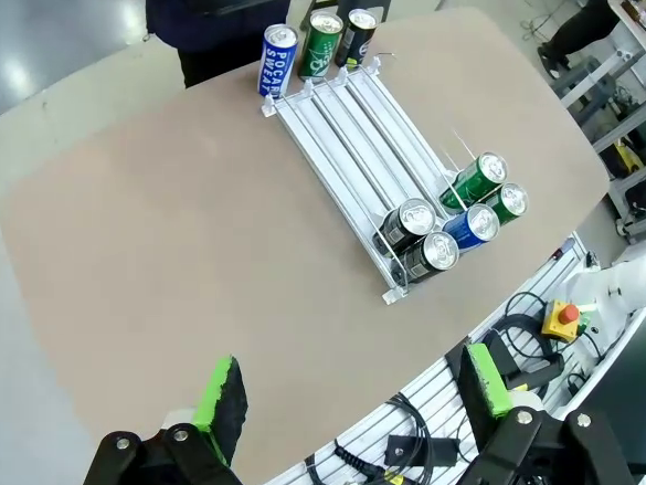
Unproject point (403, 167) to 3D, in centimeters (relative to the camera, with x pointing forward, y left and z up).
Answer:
(66.5, -13.7, 12.8)

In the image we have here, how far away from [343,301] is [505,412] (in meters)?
0.488

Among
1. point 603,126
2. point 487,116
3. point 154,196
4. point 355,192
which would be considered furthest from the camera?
point 603,126

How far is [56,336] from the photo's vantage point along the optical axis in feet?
1.554

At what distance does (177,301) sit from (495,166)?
493mm

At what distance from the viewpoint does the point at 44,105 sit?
141.5 centimetres

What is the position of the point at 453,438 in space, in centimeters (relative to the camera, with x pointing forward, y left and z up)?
(69.8, -25.9, -38.5)

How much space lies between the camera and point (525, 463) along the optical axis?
0.087 metres

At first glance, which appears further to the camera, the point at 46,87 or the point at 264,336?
the point at 46,87

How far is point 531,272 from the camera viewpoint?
675 millimetres

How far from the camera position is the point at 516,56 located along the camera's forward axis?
85.8 centimetres

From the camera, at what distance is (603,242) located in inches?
75.31

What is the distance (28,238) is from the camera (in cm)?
49.8

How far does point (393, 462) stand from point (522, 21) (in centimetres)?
285.5

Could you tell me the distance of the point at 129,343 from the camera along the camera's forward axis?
0.498m

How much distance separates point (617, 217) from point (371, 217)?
2.216 metres

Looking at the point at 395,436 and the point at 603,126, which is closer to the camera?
the point at 395,436
